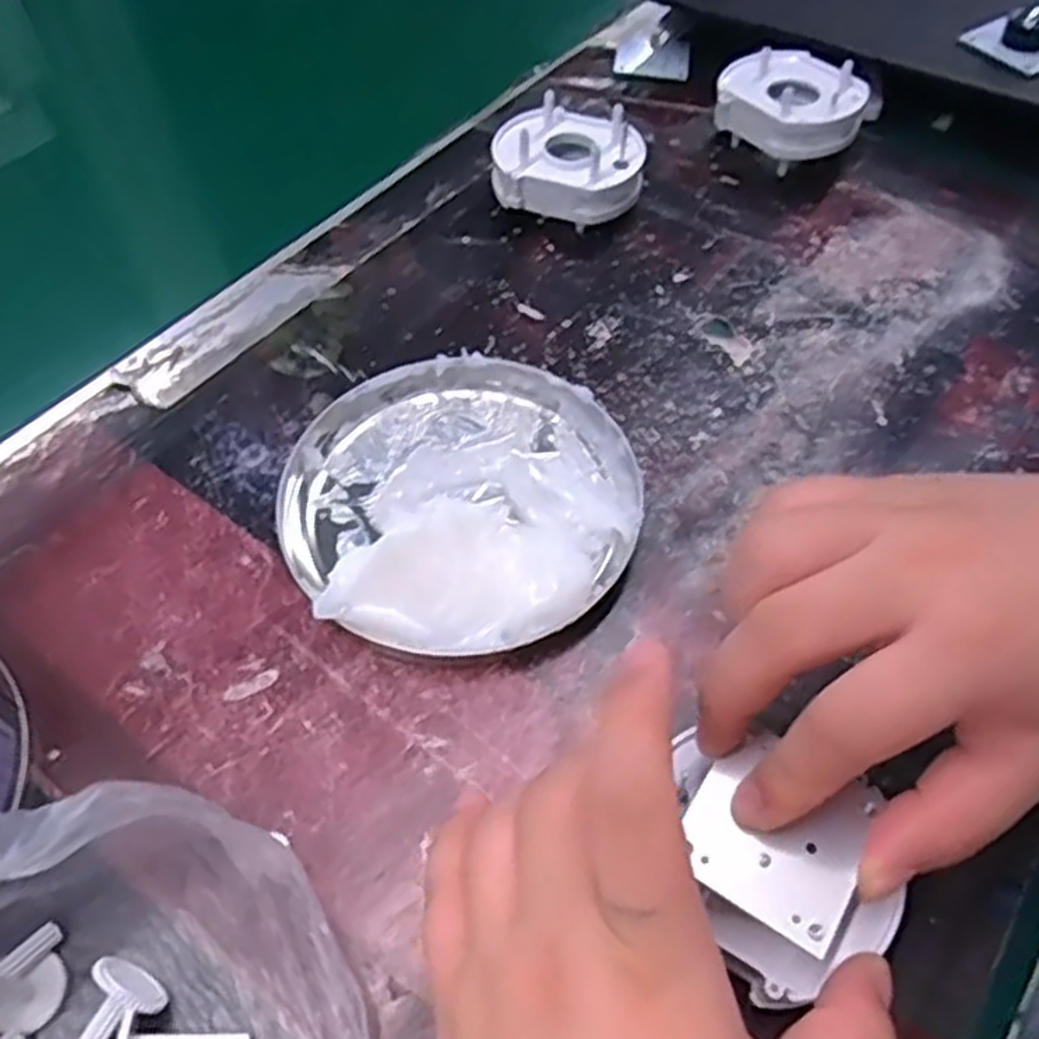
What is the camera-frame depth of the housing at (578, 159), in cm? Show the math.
Opposite edges: (490, 157), (646, 157)
Real span across the line of sight ≈ 7.5 cm
Span in the image = 646 - 490 = 156 px
Focal length ≈ 870 px
Distance = focal length * real span / span in the image = 870 * 7.5 / 156 = 41.8 cm
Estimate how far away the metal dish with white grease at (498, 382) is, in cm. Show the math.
Opposite edges: (274, 507), (643, 507)
Real span across the line of sight ≈ 13.4 cm
Span in the image = 643 - 274 = 369 px
Distance = focal length * real span / span in the image = 870 * 13.4 / 369 = 31.6 cm
